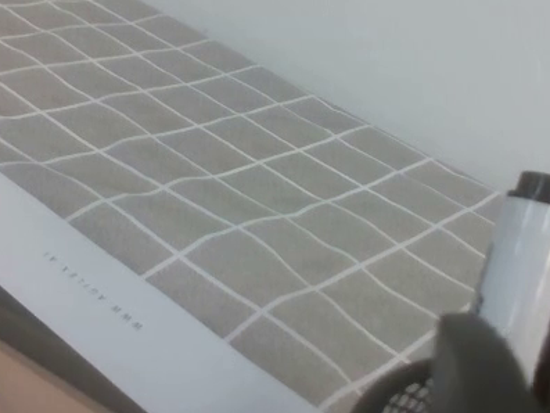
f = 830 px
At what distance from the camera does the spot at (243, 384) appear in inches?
10.9 in
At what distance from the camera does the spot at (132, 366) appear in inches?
10.8 in
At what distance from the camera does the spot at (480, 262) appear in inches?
16.8 in
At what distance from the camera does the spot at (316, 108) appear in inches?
22.2 in
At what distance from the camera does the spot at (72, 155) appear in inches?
16.5 in
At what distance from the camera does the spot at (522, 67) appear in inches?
19.3 in
